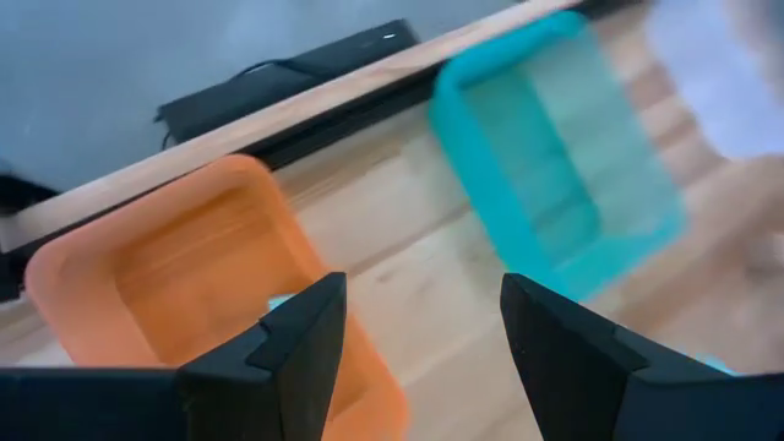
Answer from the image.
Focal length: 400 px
Align with the teal bin at (551, 152): left or right?
right
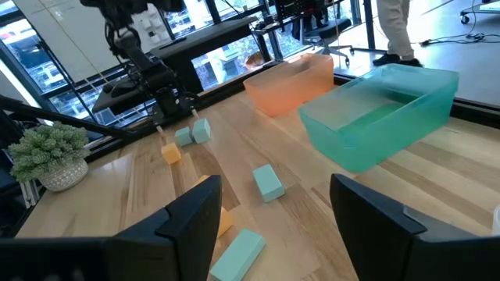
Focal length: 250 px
Align with the teal block at (231, 266): left or right?
left
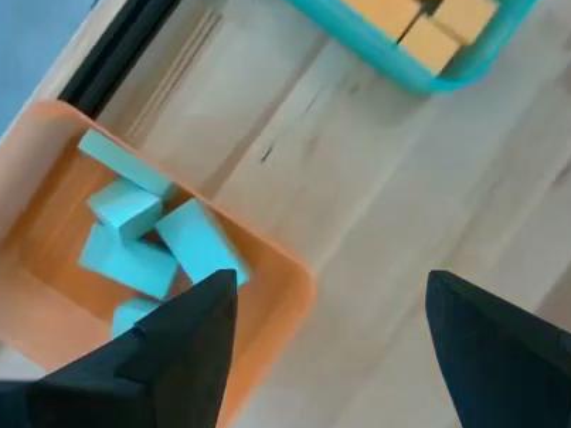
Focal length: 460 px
Align with the teal rectangular plastic bin at (366, 38): left or right?
right
